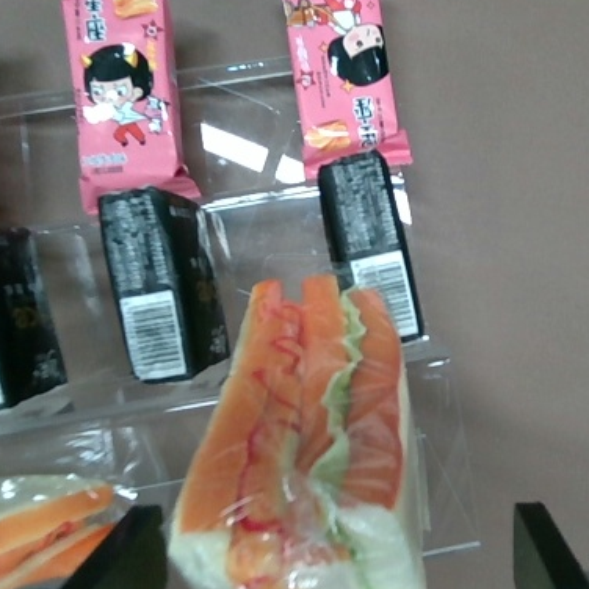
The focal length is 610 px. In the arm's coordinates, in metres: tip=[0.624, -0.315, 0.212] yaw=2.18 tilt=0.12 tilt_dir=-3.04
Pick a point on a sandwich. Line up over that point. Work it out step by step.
Sandwich: at (315, 475)
Going straight down, the gripper lands at: (345, 510)
Gap right in the image ≈ -0.005 m
Gap up in the image ≈ 0.017 m
Image right, in the arm's axes = (cos(yaw), sin(yaw)) = (cos(2.18), sin(2.18)) = (-0.572, 0.820)
Image up, in the arm's axes = (-sin(yaw), cos(yaw)) = (-0.820, -0.572)
Move = gap right × image right + gap up × image up = -0.005 × (-0.572, 0.820) + 0.017 × (-0.820, -0.572) = (-0.011, -0.014) m
New position = tip + move = (0.624, -0.315) + (-0.011, -0.014) = (0.613, -0.329) m
Distance to move = √((-0.011)² + (-0.014)²) = 0.018 m
Already lined up (within 0.02 m)? 0.018 < 0.02, so yes
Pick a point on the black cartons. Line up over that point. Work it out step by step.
Black cartons: at (160, 304)
Going straight down, the gripper lands at: (345, 510)
Gap right in the image ≈ -0.067 m
Gap up in the image ≈ 0.052 m
Image right, in the arm's axes = (cos(yaw), sin(yaw)) = (cos(2.18), sin(2.18)) = (-0.572, 0.820)
Image up, in the arm's axes = (-sin(yaw), cos(yaw)) = (-0.820, -0.572)
Move = gap right × image right + gap up × image up = -0.067 × (-0.572, 0.820) + 0.052 × (-0.820, -0.572) = (-0.004, -0.085) m
New position = tip + move = (0.624, -0.315) + (-0.004, -0.085) = (0.620, -0.400) m
Distance to move = √((-0.004)² + (-0.085)²) = 0.085 m
Already lined up (within 0.02 m)? 0.085 ≥ 0.02, so no
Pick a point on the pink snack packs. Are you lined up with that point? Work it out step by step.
Pink snack packs: at (122, 75)
Going straight down, the gripper lands at: (345, 510)
Gap right in the image ≈ -0.107 m
Gap up in the image ≈ 0.163 m
Image right, in the arm's axes = (cos(yaw), sin(yaw)) = (cos(2.18), sin(2.18)) = (-0.572, 0.820)
Image up, in the arm's axes = (-sin(yaw), cos(yaw)) = (-0.820, -0.572)
Move = gap right × image right + gap up × image up = -0.107 × (-0.572, 0.820) + 0.163 × (-0.820, -0.572) = (-0.072, -0.181) m
New position = tip + move = (0.624, -0.315) + (-0.072, -0.181) = (0.552, -0.496) m
Distance to move = √((-0.072)² + (-0.181)²) = 0.195 m
Lined up (within 0.02 m)? 0.195 ≥ 0.02, so no
